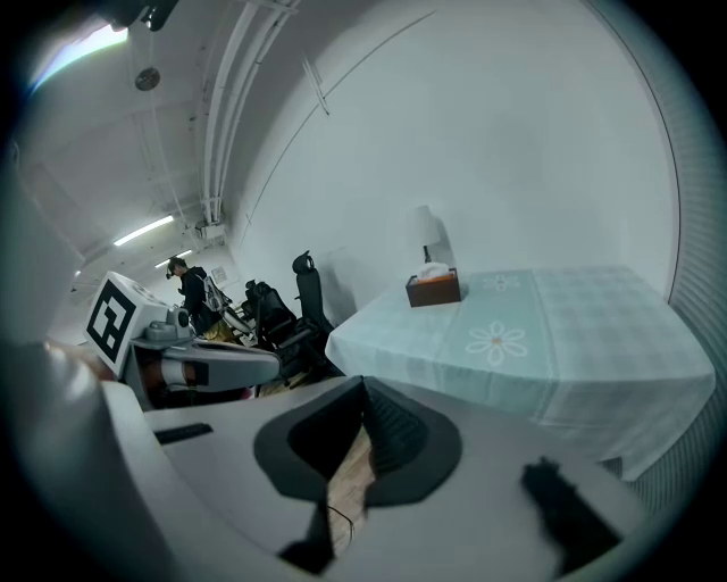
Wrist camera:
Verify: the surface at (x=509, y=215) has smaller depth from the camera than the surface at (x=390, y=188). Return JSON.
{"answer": true}
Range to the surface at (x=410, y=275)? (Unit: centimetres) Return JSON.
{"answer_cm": 103.8}
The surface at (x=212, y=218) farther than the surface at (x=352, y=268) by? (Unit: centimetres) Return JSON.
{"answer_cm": 132.7}
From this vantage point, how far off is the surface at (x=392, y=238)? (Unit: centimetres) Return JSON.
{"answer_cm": 101.2}
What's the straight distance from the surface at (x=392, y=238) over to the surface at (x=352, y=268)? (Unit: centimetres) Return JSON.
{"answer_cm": 45.4}
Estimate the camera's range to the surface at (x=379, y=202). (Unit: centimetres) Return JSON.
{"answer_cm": 96.3}
